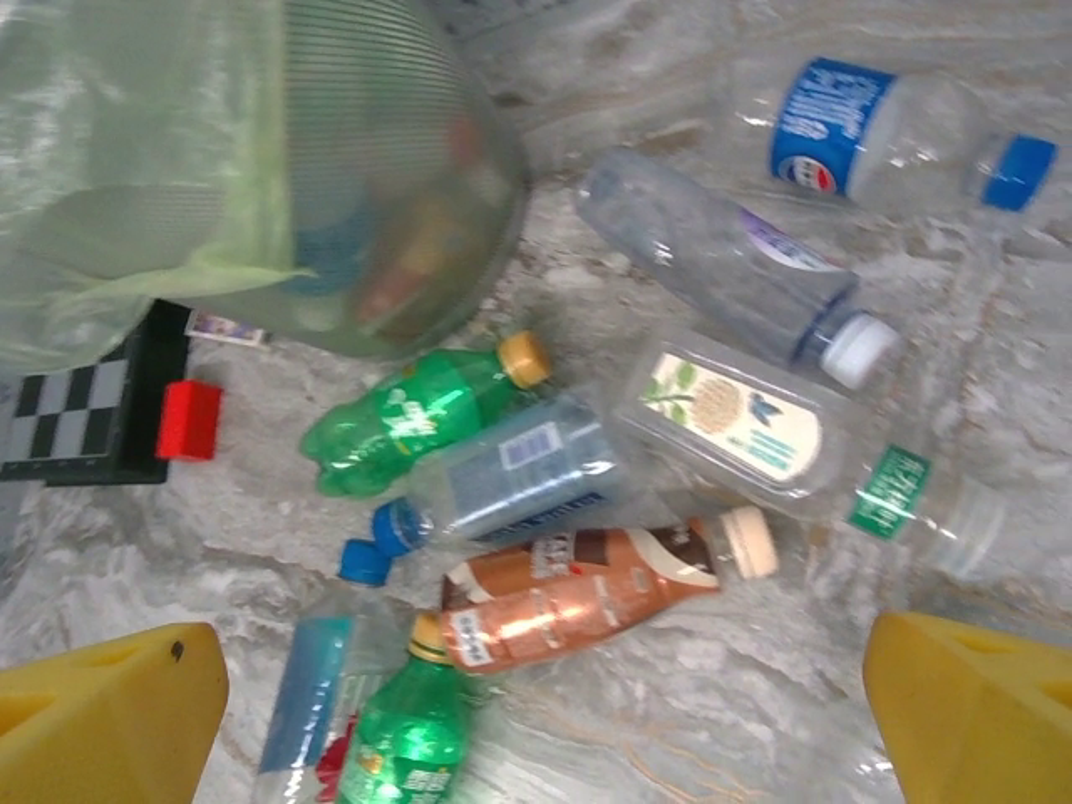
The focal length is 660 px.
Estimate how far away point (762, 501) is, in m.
0.288
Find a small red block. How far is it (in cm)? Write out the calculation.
Position in the image: (191, 402)
Edge pixels: (184, 459), (194, 381)
Size in pixels = sqrt((194 - 184)**2 + (459 - 381)**2) = 79 px
Real size ~ 6.2 cm
Depth = focal length * real size / size in pixels = 660 * 6.2 / 79 = 51.8 cm
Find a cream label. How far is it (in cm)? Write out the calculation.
Position in the image: (757, 427)
Edge pixels: (652, 377), (814, 458)
Size in pixels = sqrt((814 - 652)**2 + (458 - 377)**2) = 181 px
Real size ~ 7.7 cm
Depth = focal length * real size / size in pixels = 660 * 7.7 / 181 = 28.1 cm
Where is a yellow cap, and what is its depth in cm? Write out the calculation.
Position in the image: (523, 355)
Edge pixels: (511, 337), (538, 382)
Size in pixels = sqrt((538 - 511)**2 + (382 - 337)**2) = 52 px
Real size ~ 2.9 cm
Depth = focal length * real size / size in pixels = 660 * 2.9 / 52 = 36.8 cm
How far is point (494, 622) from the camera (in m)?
0.311
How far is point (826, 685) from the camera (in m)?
0.296
